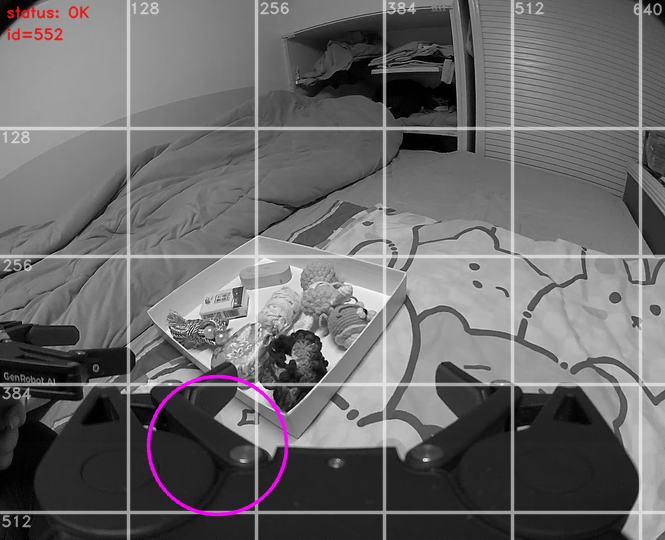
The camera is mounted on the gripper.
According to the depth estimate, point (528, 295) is 16.4 in from the camera.
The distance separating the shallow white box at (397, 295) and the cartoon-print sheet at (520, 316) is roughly 7.3 in.
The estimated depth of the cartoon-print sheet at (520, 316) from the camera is 15.4 in.
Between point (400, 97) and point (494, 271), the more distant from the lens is point (400, 97).
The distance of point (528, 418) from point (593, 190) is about 42.9 in.
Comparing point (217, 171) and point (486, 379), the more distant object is point (217, 171).
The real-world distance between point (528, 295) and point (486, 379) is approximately 7.1 in.
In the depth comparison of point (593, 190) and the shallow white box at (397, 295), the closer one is the shallow white box at (397, 295).
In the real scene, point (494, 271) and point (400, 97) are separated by 44.2 in, point to point.
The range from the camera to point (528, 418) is 3.0 in.
